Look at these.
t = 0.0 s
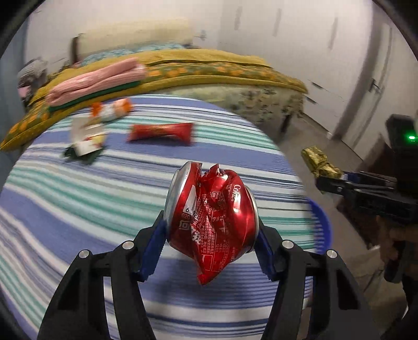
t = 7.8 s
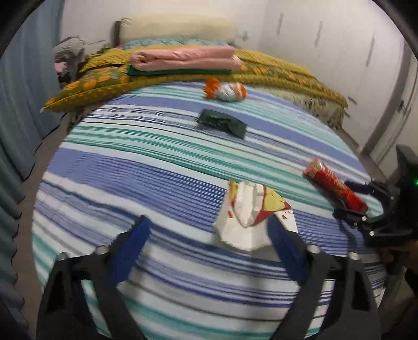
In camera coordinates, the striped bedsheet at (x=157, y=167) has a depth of 182 millimetres.
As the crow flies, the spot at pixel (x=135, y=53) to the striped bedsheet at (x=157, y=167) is 351 millimetres.
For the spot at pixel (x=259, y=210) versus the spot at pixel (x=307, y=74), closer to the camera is the spot at pixel (x=259, y=210).
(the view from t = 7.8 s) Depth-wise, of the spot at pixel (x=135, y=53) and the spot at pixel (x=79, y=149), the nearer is the spot at pixel (x=79, y=149).
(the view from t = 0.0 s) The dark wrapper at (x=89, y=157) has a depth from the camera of 228 millimetres.
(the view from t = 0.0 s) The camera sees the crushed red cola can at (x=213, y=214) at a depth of 94 millimetres.
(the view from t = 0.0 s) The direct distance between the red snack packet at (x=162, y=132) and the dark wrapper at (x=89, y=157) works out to 145 millimetres.
